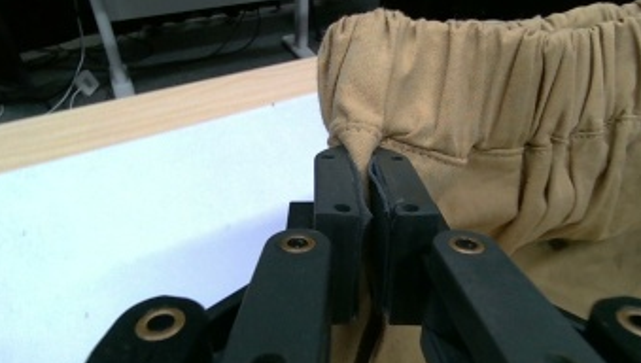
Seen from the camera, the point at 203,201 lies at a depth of 26 cm.
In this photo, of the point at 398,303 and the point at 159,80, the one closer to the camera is the point at 398,303.
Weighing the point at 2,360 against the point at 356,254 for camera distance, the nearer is the point at 356,254.
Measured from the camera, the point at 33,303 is 21 cm away.
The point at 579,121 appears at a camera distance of 15 cm.
